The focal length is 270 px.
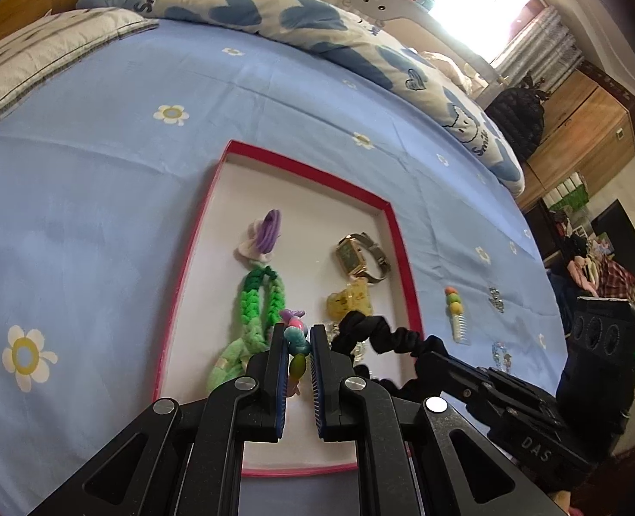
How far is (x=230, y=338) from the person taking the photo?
17.6 cm

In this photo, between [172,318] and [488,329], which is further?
[488,329]

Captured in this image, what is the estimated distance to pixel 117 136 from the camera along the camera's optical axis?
208mm

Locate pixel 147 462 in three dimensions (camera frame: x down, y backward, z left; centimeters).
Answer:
(4.8, -3.9, 3.9)

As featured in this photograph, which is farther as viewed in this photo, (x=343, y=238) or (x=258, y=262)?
(x=343, y=238)

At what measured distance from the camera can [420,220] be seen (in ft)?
1.32

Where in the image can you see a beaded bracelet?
(296,348)

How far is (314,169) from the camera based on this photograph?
11.59 inches

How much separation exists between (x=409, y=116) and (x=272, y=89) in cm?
50.6

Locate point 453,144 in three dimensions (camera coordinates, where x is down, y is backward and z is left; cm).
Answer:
(-41.4, -81.8, -50.1)

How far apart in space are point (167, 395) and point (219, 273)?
10.1 cm

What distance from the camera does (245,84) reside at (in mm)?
373

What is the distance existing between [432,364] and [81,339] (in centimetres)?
22.5

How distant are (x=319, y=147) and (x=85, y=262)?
1.083 feet

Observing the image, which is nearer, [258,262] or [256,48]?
[258,262]

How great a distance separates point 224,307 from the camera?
18.5 cm

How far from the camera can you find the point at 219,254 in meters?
0.21

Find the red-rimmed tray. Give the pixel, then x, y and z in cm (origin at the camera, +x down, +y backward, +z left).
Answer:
[400, 247], at (-1.2, -29.8, -9.6)

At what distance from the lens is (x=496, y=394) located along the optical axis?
4.34 inches
